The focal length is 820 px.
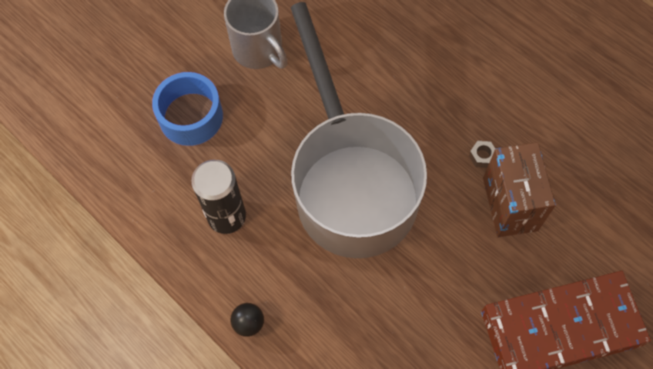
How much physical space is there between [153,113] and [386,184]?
1.145 feet

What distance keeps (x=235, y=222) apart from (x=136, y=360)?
0.727 m

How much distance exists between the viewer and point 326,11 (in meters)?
1.236

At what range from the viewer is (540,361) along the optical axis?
0.993 meters

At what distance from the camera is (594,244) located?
1089 mm

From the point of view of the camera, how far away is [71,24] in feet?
4.046

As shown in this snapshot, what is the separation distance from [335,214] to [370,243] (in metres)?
0.097

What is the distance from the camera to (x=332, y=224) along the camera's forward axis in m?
1.100

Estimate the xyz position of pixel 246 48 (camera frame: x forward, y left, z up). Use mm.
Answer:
(1147, 112, 191)

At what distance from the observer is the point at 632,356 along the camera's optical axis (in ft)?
3.383

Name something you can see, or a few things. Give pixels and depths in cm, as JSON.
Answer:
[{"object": "can", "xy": [219, 196], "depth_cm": 98.0}, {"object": "mug", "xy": [256, 44], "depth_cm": 113.7}, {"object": "box", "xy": [566, 324], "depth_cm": 101.0}]

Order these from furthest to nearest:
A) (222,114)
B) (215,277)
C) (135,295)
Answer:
(135,295) > (222,114) > (215,277)

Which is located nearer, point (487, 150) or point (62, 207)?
point (487, 150)

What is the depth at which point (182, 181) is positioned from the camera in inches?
44.55

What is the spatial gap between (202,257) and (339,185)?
0.208 meters

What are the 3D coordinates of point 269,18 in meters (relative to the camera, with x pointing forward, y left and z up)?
(1.192, 0.084, 0.243)

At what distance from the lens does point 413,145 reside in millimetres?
1049

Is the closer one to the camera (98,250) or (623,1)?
(623,1)
